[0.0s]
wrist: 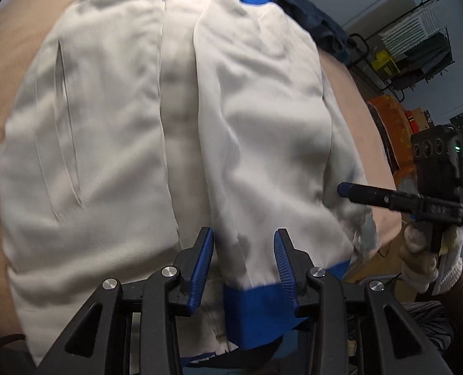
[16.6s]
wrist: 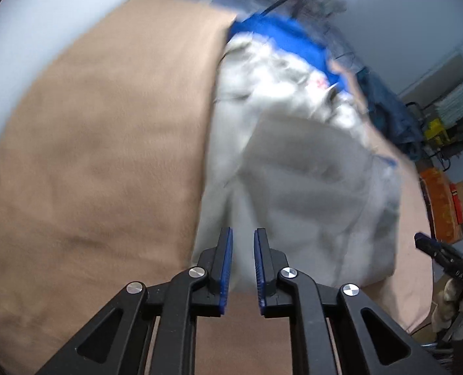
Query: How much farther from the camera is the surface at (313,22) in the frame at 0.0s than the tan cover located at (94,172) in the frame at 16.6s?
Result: 0.201 m
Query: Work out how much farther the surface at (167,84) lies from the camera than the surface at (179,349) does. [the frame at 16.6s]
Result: 0.186 m
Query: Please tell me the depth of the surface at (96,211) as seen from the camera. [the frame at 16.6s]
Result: 0.160 m
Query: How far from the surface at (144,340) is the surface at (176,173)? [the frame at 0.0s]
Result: 0.128 m
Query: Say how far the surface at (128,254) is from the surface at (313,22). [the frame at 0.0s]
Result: 0.625 m
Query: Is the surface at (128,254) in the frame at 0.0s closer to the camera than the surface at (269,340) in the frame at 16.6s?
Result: Yes
